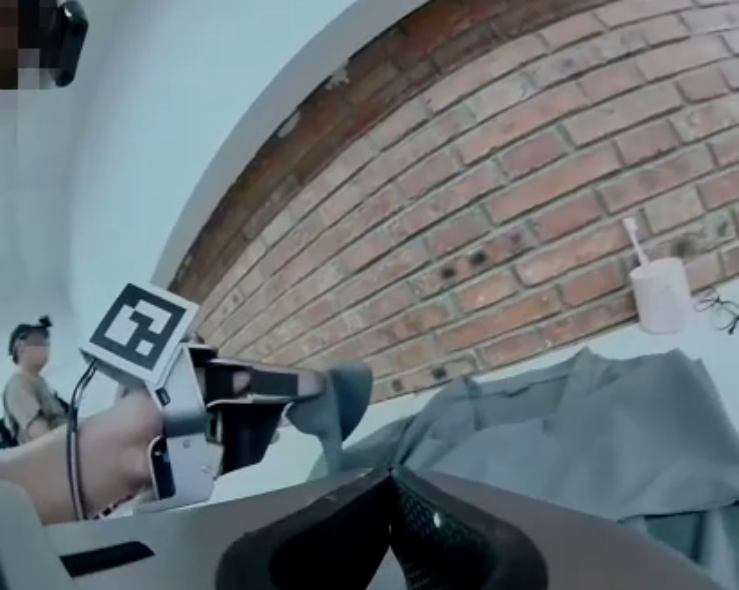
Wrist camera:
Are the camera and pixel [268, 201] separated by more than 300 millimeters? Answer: yep
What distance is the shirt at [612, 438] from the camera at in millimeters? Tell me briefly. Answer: Depth: 186 millimeters.
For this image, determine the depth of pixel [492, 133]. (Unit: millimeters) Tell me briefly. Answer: Around 411 millimeters.
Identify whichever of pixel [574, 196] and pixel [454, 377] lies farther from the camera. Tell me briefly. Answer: Pixel [454, 377] is farther.
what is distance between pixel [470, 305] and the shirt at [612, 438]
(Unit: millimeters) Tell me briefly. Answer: roughly 326 millimeters
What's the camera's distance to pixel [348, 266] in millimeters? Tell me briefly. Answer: 594 millimeters.
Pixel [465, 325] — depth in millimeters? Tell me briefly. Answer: 494 millimeters, roughly.
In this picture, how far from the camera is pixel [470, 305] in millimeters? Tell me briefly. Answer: Close to 483 millimeters.
